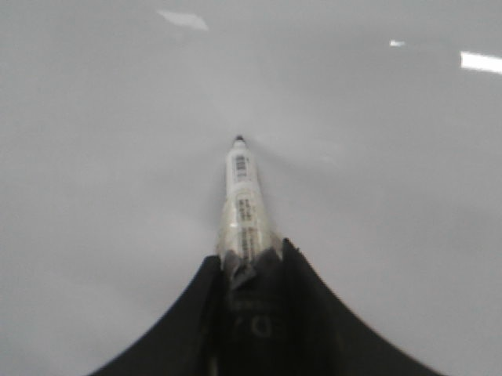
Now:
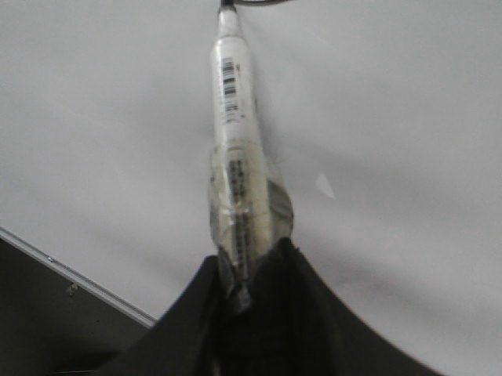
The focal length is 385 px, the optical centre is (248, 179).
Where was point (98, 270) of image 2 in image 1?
out of view
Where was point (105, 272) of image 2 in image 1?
out of view
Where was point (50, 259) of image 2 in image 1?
out of view
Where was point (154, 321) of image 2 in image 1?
out of view
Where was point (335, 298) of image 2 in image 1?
on the gripper
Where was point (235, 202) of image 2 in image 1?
moved
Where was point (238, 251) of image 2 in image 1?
moved
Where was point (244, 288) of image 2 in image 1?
on the gripper
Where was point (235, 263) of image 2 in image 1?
on the gripper
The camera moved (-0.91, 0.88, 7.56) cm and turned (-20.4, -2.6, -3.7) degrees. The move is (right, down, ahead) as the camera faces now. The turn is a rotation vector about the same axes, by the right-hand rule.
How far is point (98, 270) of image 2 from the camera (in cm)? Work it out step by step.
In image 1: out of view, so can't triangulate
Estimated depth ~ 32.3 cm
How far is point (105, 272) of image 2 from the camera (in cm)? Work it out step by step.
In image 1: out of view, so can't triangulate
Estimated depth ~ 32.0 cm
